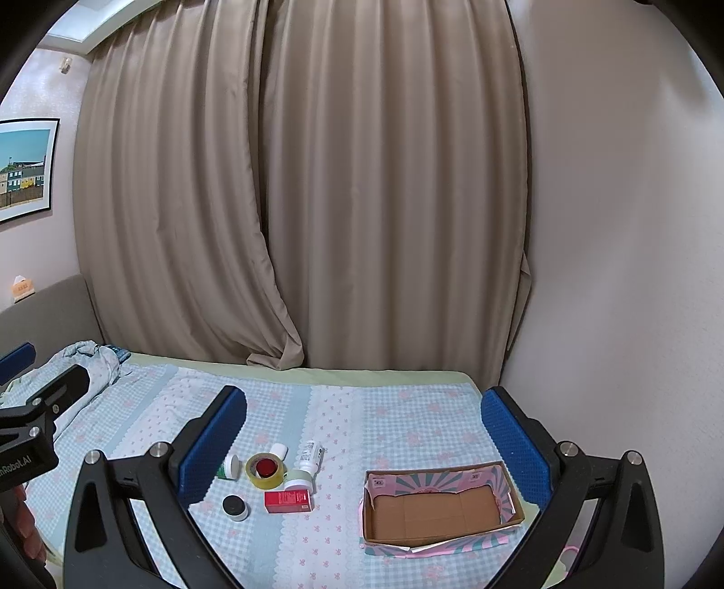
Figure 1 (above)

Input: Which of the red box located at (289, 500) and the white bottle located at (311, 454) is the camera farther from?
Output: The white bottle
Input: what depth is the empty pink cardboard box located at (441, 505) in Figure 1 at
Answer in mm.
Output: 506mm
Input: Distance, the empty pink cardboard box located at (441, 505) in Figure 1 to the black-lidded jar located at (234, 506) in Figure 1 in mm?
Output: 473mm
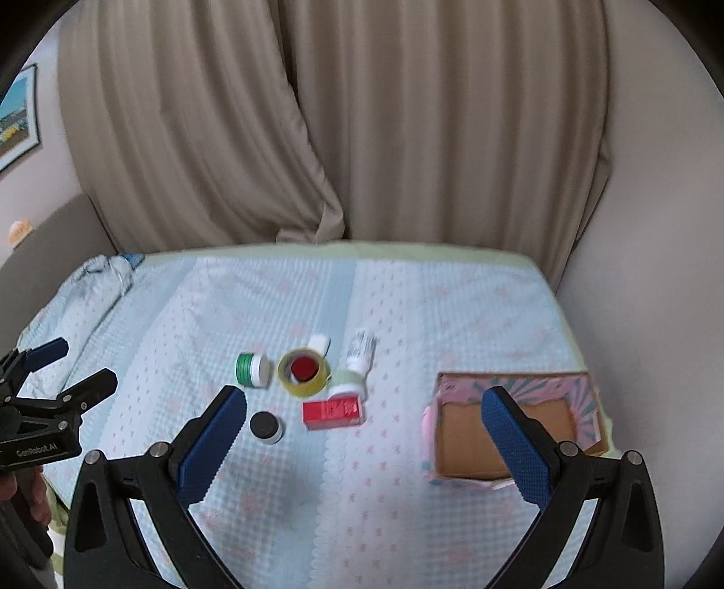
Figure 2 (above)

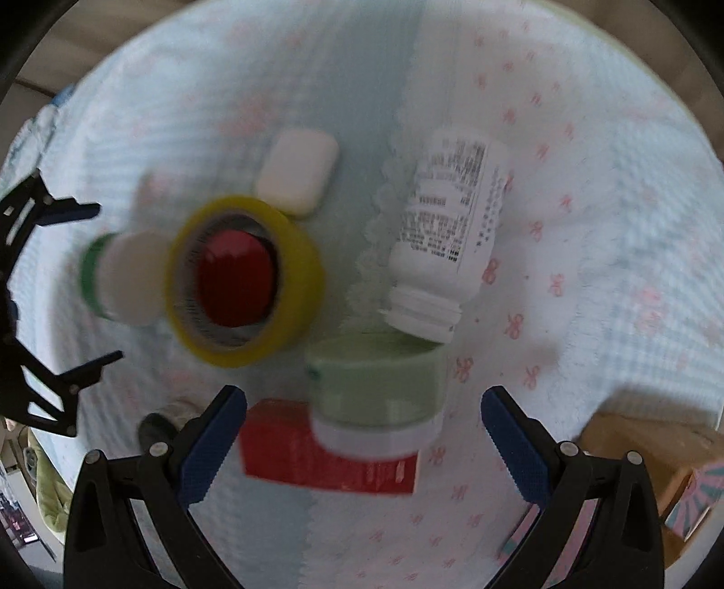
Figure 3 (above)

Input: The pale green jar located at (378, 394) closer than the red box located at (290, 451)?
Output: Yes
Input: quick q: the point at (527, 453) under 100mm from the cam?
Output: Yes
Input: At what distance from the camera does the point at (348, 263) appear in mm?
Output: 162mm
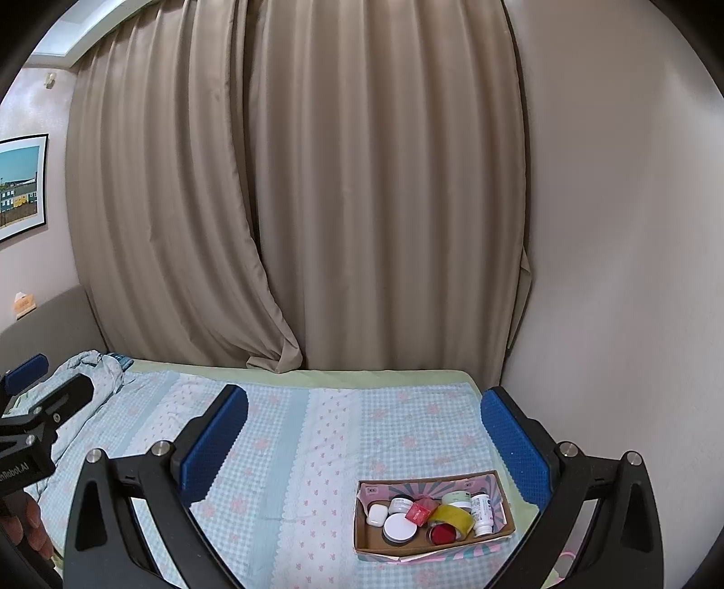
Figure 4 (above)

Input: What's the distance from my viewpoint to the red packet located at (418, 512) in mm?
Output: 440mm
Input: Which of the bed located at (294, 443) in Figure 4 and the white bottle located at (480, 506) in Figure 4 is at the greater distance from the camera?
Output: The bed
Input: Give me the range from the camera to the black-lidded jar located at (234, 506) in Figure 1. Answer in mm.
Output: 460mm
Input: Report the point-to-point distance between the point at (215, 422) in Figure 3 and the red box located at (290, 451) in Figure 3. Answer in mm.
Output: 65mm
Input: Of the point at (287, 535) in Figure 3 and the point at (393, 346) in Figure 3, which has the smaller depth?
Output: The point at (393, 346) in Figure 3
